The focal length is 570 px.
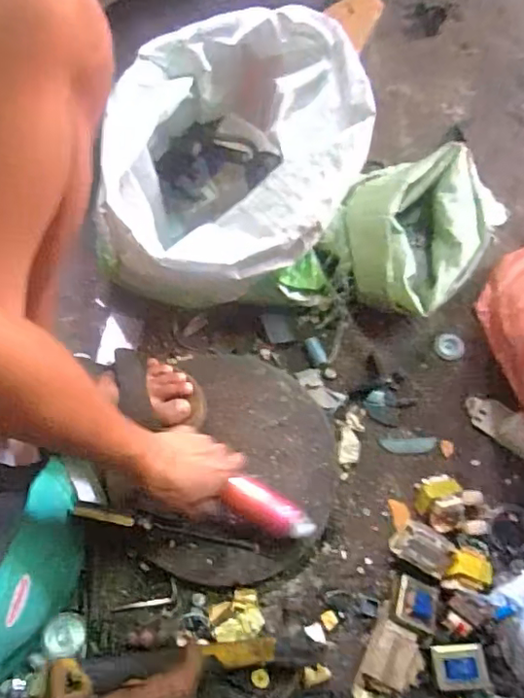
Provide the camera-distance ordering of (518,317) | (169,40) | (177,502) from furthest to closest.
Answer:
(518,317), (169,40), (177,502)

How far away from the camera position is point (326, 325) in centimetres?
72.4

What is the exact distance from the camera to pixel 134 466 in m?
0.440

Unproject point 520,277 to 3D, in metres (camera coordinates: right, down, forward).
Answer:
(0.288, -0.075, 0.697)

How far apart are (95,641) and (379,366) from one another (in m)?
0.456

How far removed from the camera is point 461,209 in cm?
72.2

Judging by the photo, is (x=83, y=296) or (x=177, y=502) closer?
(x=177, y=502)

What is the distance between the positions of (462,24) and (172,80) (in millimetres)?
523

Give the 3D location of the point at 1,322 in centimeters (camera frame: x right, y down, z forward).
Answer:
(-14.6, -1.4, 30.0)

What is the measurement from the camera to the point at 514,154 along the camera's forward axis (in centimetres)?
83.2

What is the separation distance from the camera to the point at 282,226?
1.867 feet

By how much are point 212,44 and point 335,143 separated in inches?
6.27

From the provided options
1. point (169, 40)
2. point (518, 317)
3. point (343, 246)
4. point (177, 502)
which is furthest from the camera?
point (343, 246)

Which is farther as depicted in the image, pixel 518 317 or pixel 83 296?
pixel 83 296

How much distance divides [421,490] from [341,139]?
14.84 inches

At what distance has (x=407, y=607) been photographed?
596 mm

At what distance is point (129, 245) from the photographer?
0.622 m

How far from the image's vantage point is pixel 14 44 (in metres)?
0.295

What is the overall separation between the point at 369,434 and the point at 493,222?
12.49 inches

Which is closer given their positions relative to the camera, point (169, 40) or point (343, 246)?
point (169, 40)

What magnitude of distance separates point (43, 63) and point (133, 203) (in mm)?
267

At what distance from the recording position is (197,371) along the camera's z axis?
2.206 ft

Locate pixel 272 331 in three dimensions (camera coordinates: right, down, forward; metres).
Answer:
(0.007, -0.016, 0.715)
